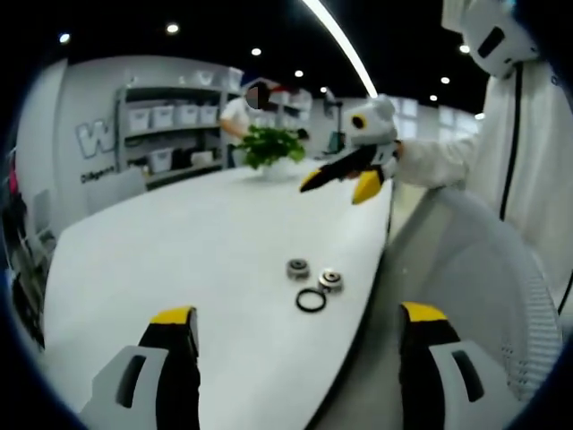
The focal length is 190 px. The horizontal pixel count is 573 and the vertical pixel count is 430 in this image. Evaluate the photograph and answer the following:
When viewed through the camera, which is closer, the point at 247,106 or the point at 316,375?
the point at 316,375

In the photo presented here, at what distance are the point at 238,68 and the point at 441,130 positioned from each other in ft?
16.48

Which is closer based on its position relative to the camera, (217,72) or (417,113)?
(217,72)

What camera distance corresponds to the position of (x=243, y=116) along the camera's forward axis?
4.996 feet

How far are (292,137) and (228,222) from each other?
60.3 centimetres

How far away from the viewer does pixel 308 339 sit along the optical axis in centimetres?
20.6

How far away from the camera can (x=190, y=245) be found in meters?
0.40

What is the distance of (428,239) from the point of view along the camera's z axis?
24.9 cm

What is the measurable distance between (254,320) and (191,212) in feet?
1.59

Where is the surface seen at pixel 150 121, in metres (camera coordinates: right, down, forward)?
(-1.593, -1.101, 1.474)

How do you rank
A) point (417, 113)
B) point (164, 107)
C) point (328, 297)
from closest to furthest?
point (328, 297) < point (164, 107) < point (417, 113)

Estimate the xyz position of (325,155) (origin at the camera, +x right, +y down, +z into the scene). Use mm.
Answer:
(382, -763, 2151)

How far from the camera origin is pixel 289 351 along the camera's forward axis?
188 mm

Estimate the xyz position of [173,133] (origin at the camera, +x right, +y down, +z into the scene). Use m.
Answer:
(-1.759, -1.259, 2.184)

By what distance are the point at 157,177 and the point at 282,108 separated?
268.0 cm

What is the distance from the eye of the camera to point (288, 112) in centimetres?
377.3

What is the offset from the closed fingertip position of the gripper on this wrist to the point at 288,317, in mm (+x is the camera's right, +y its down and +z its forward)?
(-10, 76, 123)

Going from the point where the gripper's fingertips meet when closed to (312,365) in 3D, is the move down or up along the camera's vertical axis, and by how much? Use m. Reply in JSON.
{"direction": "down", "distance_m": 0.108}

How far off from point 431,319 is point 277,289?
24.6cm

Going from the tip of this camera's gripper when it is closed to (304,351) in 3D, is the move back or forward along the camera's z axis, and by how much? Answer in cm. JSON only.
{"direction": "forward", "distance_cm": 7.3}

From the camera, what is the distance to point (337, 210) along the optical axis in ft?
2.00

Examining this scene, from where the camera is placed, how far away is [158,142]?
202.8 cm

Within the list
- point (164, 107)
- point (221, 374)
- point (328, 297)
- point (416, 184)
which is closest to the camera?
point (221, 374)

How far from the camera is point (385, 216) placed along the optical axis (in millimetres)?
570

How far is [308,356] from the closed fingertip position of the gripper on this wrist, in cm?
12.3

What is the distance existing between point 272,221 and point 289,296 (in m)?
0.28
